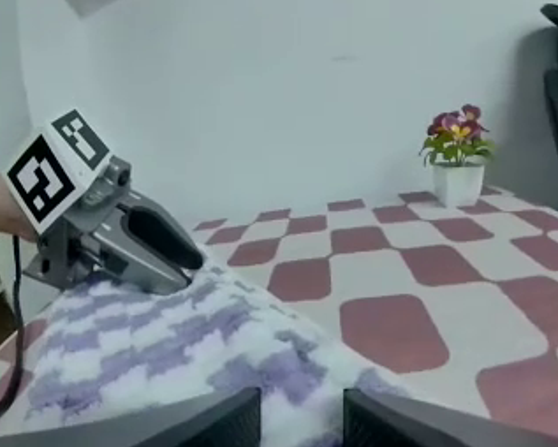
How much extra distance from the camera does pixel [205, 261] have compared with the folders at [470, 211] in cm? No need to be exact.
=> I don't see any folders in this image.
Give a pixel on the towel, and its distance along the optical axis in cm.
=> [148, 329], 17 cm
